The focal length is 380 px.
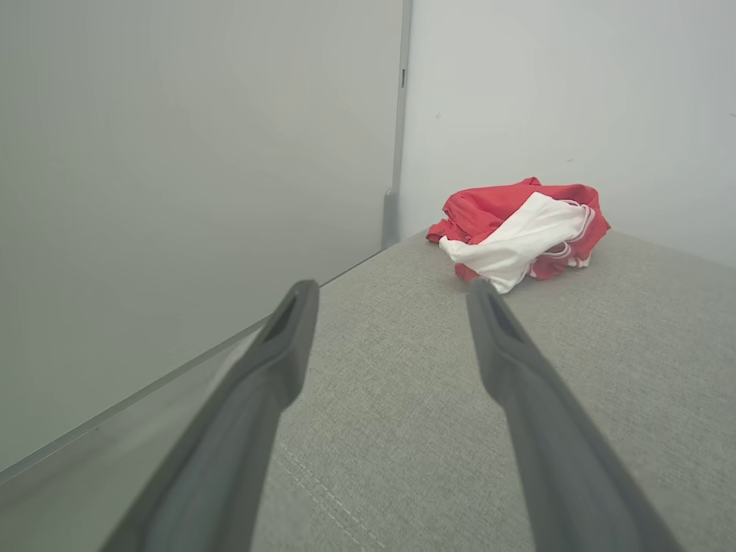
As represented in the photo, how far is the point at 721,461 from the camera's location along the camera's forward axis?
0.669 ft

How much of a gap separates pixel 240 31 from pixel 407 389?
0.559 m

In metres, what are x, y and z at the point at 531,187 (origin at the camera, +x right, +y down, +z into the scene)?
(0.203, -0.111, 0.444)

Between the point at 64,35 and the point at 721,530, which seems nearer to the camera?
the point at 721,530

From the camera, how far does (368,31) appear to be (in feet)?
2.314

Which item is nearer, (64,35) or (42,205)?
(64,35)

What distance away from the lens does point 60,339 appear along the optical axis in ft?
1.770

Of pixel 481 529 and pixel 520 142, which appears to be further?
pixel 520 142

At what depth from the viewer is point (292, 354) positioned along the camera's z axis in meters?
0.084

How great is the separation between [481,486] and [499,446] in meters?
0.027

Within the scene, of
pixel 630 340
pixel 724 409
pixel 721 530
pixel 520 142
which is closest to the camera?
pixel 721 530

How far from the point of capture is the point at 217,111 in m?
0.571

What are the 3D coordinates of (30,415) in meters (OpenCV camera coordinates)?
(-0.470, 0.194, 0.547)

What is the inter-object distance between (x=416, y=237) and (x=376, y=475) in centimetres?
32.9

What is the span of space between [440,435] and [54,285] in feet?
1.740

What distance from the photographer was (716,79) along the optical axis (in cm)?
47.2

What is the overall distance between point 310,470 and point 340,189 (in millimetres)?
661

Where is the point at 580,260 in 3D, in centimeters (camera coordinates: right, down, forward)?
(22.9, -1.7, 38.3)

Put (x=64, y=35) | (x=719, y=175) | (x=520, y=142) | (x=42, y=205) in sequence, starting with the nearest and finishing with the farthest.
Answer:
(x=64, y=35), (x=42, y=205), (x=719, y=175), (x=520, y=142)

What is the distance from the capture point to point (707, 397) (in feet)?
0.783

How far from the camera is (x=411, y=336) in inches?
12.54

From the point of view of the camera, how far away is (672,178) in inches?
21.89

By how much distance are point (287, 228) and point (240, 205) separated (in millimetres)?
119
